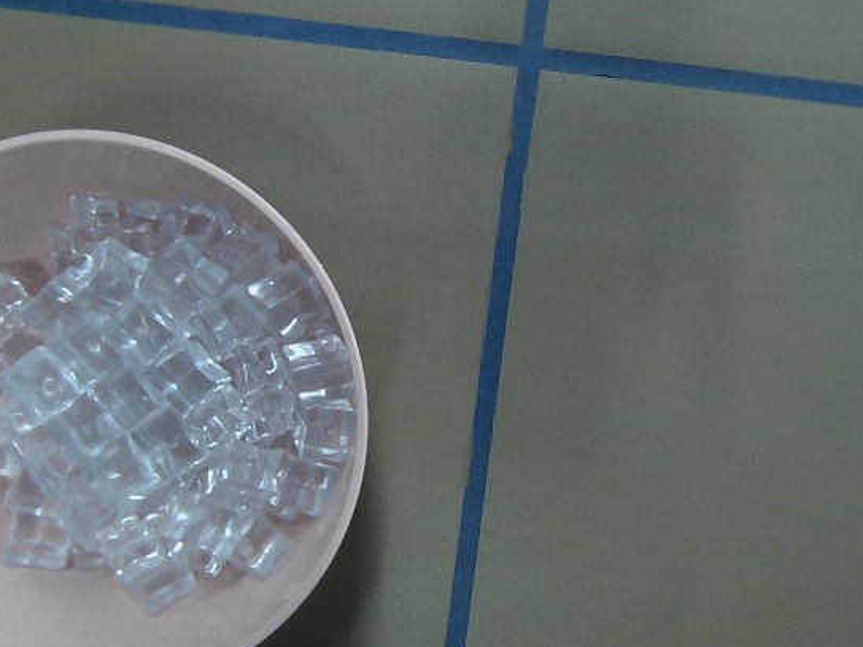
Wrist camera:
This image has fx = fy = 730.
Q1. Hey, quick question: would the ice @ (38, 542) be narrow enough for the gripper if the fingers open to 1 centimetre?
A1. No

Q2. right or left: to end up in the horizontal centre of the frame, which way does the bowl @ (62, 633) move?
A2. Right

